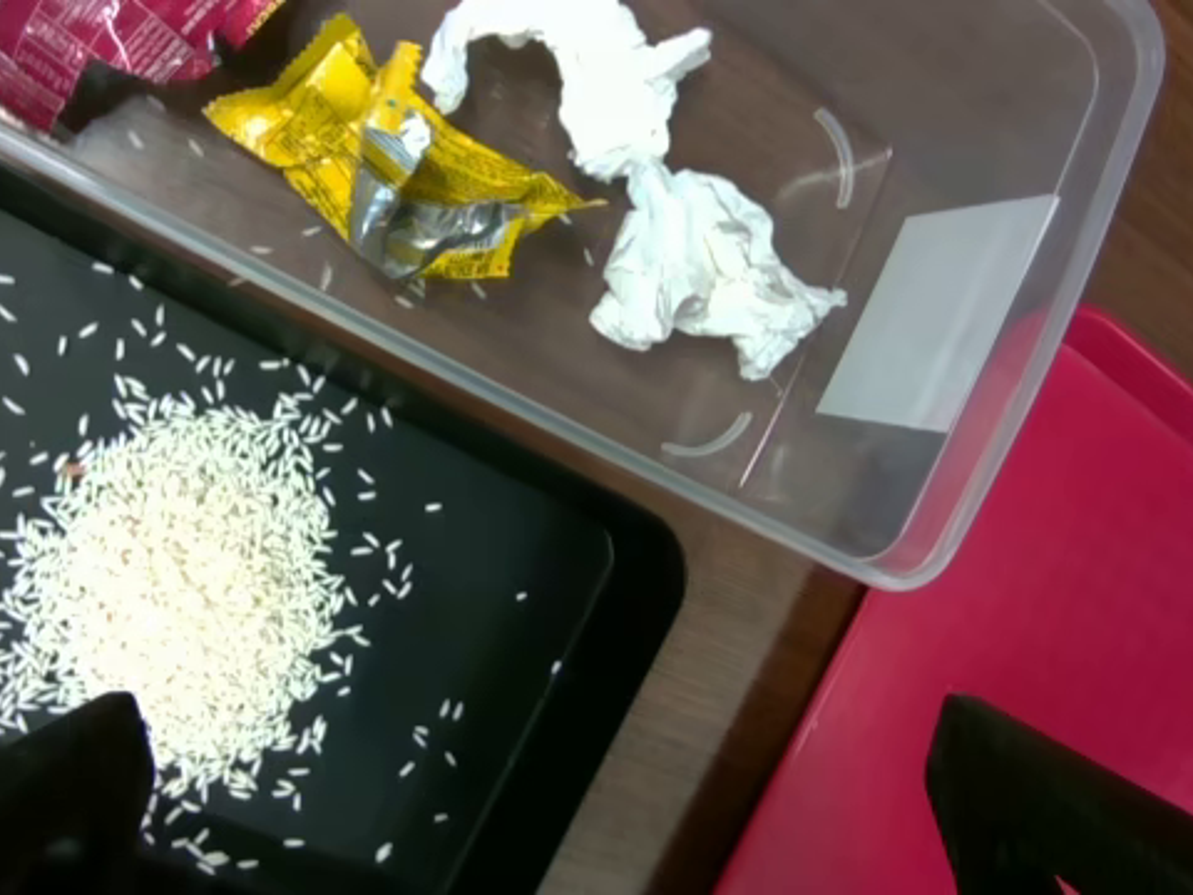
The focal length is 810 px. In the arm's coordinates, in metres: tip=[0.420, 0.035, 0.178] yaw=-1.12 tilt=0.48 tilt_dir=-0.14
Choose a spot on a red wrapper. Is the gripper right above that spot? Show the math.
Red wrapper: pixel (28, 41)
Going straight down, the gripper lands at: (390, 518)
Error right in the picture ≈ -0.098 m
Error up in the picture ≈ 0.135 m
Picture right, in the arm's axes = (cos(yaw), sin(yaw)) = (cos(-1.12), sin(-1.12)) = (0.436, -0.900)
Picture up, in the arm's axes = (-sin(yaw), cos(yaw)) = (0.900, 0.436)
Move = error right · picture right + error up · picture up = -0.098 · (0.436, -0.900) + 0.135 · (0.900, 0.436) = (0.079, 0.147) m
Goal = tip + move = (0.420, 0.035) + (0.079, 0.147) = (0.499, 0.182) m
Distance to move = √(0.079² + 0.147²) = 0.167 m
Lined up (within 0.02 m)? 0.167 ≥ 0.02, so no
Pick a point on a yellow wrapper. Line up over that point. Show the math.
Yellow wrapper: pixel (321, 123)
Going straight down, the gripper lands at: (390, 518)
Error right in the picture ≈ -0.022 m
Error up in the picture ≈ 0.124 m
Picture right, in the arm's axes = (cos(yaw), sin(yaw)) = (cos(-1.12), sin(-1.12)) = (0.436, -0.900)
Picture up, in the arm's axes = (-sin(yaw), cos(yaw)) = (0.900, 0.436)
Move = error right · picture right + error up · picture up = -0.022 · (0.436, -0.900) + 0.124 · (0.900, 0.436) = (0.102, 0.074) m
Goal = tip + move = (0.420, 0.035) + (0.102, 0.074) = (0.522, 0.109) m
Distance to move = √(0.102² + 0.074²) = 0.126 m
Lined up before the move (within 0.02 m)? 0.126 ≥ 0.02, so no
